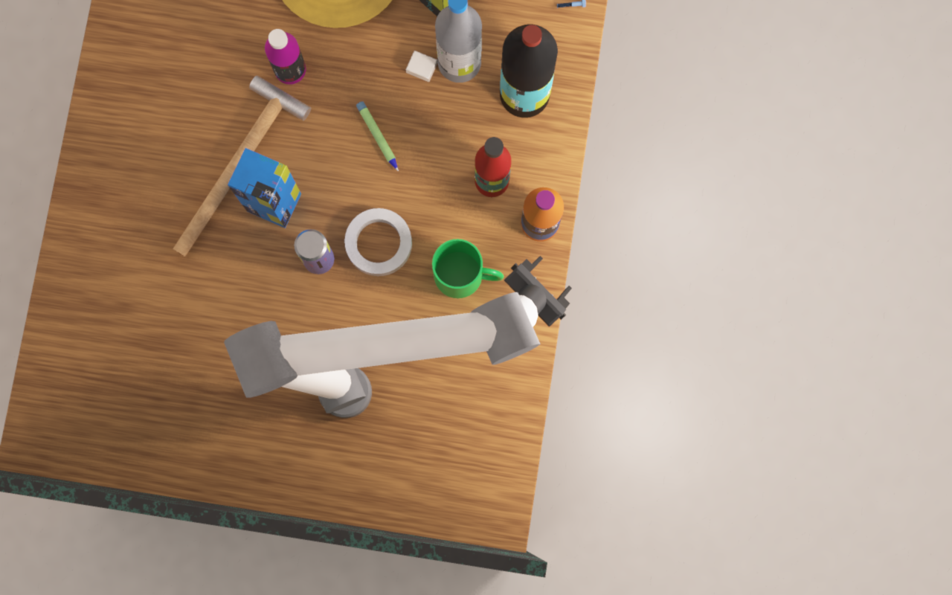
the block located at x=422, y=66 depth estimate - 2.50 meters
depth to the can located at x=314, y=251 - 2.34 meters
true distance the point at x=332, y=312 to the can located at x=314, y=251 - 0.16 meters
